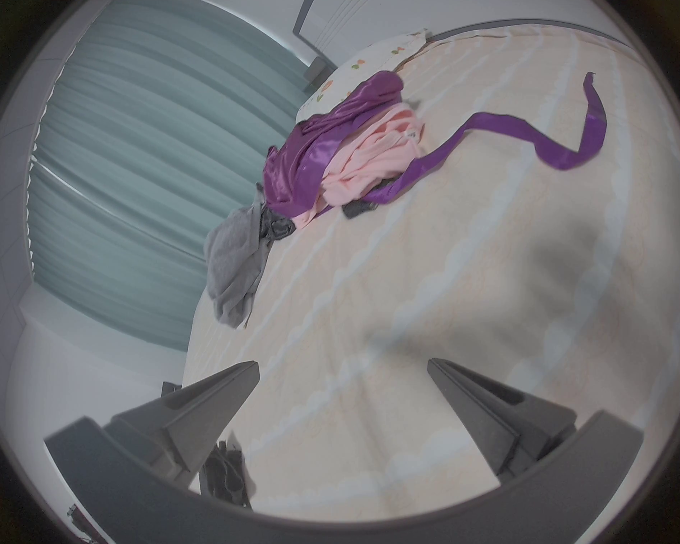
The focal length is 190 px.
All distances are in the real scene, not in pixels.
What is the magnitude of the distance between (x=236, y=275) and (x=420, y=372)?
34.4cm

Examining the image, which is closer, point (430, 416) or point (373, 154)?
point (430, 416)

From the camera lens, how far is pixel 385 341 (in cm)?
12.4

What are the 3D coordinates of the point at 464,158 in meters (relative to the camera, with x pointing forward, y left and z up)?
(0.129, -0.109, 0.099)

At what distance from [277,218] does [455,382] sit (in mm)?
348

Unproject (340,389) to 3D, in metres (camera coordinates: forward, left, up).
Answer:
(0.132, 0.000, -0.092)

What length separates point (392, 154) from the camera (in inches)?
6.31

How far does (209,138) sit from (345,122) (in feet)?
4.392

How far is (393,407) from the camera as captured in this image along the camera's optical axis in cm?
10.0

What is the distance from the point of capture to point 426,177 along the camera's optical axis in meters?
0.153

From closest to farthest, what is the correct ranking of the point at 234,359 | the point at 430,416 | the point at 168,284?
the point at 430,416
the point at 234,359
the point at 168,284

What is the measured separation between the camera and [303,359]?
0.575ft

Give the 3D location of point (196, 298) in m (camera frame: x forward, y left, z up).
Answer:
(1.555, 1.420, -0.258)

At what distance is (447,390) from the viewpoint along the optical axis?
0.070 meters

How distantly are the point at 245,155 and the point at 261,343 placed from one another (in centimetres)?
136.1

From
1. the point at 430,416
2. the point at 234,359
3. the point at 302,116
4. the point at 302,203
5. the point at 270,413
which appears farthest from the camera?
the point at 302,116

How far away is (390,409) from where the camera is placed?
0.101 m

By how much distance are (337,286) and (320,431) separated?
132 millimetres

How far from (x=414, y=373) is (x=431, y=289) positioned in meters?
0.054

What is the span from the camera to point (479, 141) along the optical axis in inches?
4.80

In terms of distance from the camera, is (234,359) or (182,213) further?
(182,213)

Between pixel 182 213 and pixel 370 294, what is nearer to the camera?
pixel 370 294

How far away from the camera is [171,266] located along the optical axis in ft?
4.215
